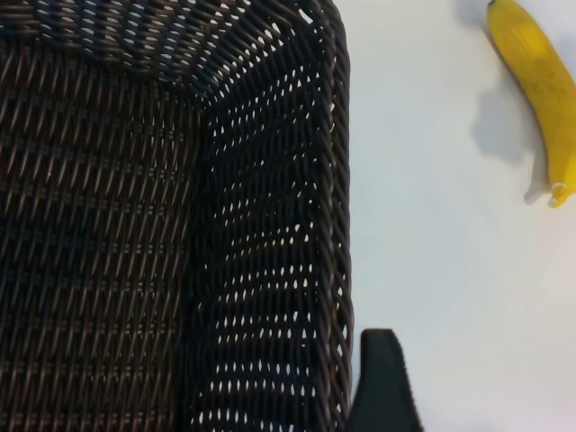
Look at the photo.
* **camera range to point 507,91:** 18 inches.
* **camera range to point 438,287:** 15 inches.
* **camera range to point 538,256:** 17 inches.
